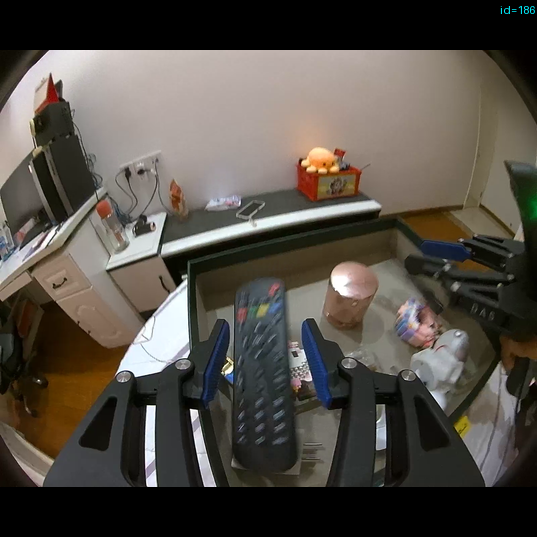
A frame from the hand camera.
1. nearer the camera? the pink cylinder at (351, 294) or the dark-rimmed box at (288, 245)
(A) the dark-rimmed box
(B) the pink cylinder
B
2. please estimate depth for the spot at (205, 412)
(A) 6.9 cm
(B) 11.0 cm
B
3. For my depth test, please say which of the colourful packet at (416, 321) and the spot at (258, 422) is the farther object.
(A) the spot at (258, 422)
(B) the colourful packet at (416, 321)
B
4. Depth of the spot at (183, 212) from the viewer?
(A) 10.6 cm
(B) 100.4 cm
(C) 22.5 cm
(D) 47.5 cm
B
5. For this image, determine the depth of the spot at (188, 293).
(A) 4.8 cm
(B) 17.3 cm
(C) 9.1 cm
B
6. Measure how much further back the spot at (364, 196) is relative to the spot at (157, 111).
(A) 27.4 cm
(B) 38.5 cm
B
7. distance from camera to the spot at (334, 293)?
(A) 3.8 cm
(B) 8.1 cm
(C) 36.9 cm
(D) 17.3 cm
D
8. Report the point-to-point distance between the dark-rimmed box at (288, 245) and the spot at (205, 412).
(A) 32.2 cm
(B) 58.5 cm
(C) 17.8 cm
C
